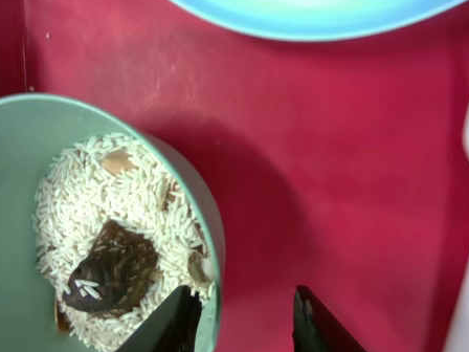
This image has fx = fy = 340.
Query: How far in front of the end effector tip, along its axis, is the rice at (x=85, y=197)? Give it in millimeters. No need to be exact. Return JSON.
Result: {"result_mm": 56}
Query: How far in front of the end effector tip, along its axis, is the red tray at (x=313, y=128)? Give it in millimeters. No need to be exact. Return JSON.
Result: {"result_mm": 58}
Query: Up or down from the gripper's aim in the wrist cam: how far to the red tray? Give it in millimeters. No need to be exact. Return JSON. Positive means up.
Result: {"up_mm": 33}
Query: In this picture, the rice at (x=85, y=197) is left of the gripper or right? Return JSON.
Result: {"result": "left"}
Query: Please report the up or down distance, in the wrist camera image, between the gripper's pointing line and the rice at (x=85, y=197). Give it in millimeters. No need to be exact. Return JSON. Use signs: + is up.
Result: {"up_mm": 3}
